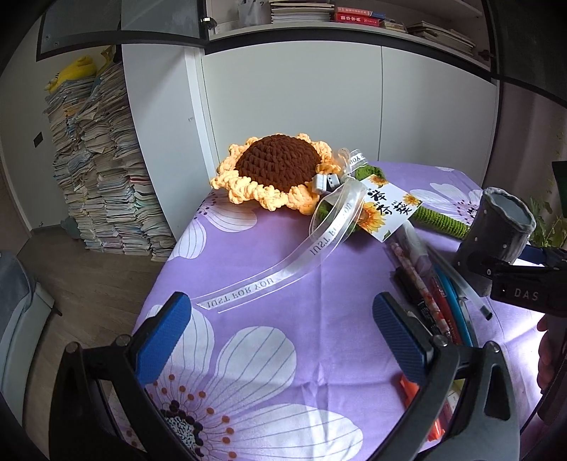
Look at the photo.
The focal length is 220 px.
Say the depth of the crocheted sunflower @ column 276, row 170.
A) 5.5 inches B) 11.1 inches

B

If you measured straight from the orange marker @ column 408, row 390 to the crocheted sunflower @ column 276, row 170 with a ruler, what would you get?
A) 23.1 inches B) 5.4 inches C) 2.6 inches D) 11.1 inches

D

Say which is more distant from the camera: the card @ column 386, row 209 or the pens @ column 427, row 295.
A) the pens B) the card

B

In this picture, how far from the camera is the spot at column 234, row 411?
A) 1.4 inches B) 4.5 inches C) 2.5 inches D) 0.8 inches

B

